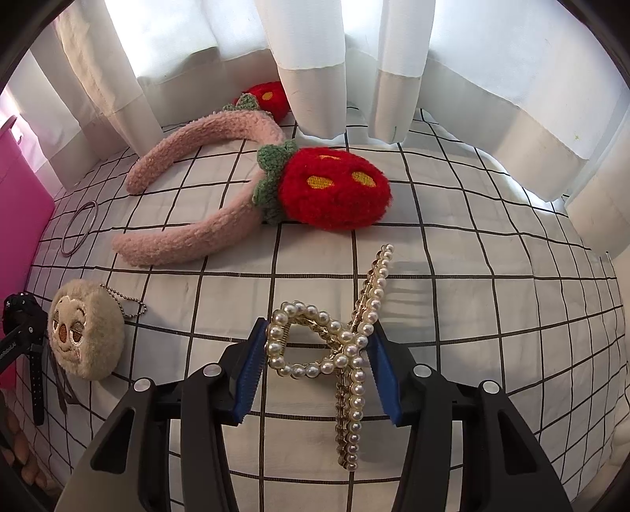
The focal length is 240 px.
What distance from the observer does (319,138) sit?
0.620ft

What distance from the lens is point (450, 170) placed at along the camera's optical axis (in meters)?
0.172

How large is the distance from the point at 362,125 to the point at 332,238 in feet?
0.430

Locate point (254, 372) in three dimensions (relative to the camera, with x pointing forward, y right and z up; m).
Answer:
(0.085, -0.023, -0.040)

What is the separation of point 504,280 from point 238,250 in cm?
17.8

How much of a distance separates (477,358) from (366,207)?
10.9 centimetres

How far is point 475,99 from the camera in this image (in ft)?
0.472

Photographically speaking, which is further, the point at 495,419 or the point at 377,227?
the point at 377,227

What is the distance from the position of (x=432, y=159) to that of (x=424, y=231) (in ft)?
0.274

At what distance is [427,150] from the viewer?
0.183 metres

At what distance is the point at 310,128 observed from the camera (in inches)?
6.92

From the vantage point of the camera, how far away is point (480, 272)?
0.131 metres

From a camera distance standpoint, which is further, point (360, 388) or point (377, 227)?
point (377, 227)

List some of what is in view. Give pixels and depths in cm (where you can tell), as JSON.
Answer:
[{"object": "pink fuzzy headband", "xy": [205, 221], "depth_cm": 12.4}, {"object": "beige plush face charm", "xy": [85, 331]}]

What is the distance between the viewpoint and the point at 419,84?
131 mm

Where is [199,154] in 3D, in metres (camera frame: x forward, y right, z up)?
(0.193, -0.108, 0.108)

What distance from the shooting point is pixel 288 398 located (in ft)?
0.356

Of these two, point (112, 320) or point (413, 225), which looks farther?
point (413, 225)
